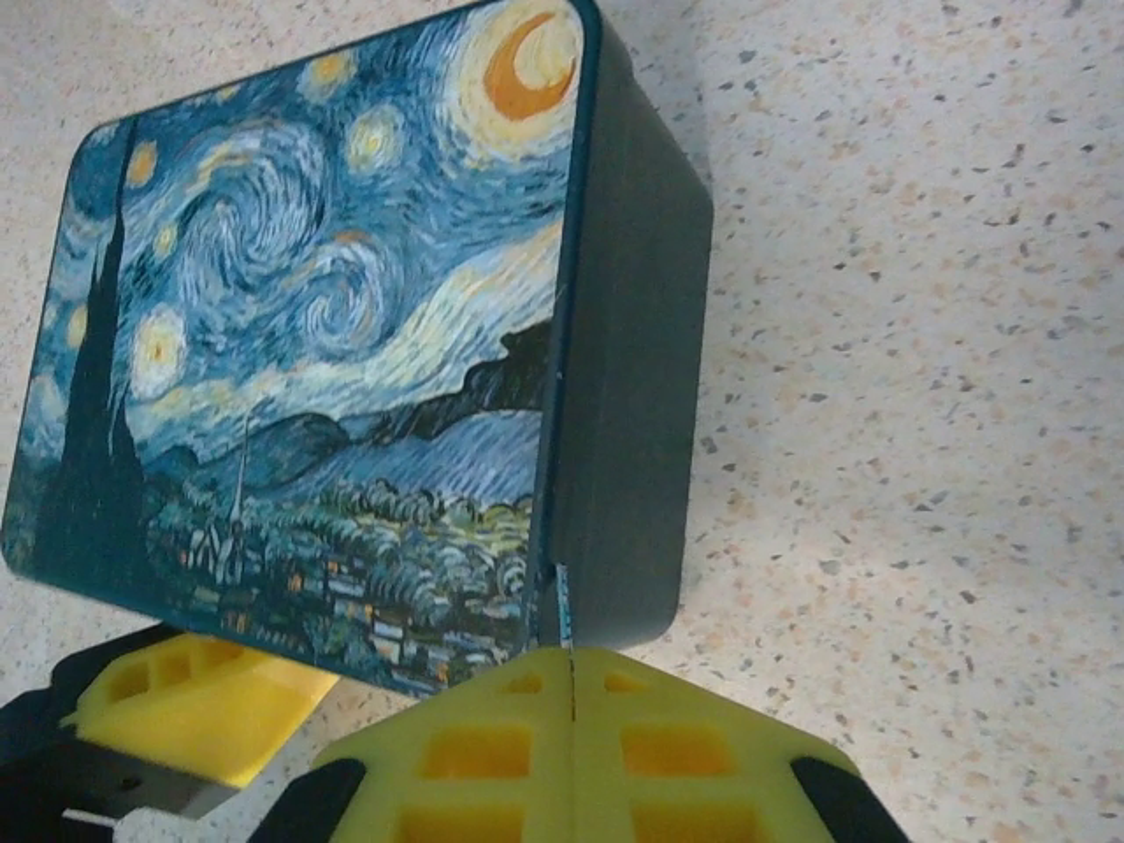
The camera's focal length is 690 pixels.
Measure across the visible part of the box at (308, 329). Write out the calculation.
True span ~ 17.9 cm
Opposite edges: (45, 306), (697, 364)
Apparent span = sqrt((697 - 45)**2 + (364 - 306)**2) = 655 px
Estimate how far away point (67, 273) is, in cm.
18.7
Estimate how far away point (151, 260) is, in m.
0.17
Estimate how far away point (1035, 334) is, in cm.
14.3
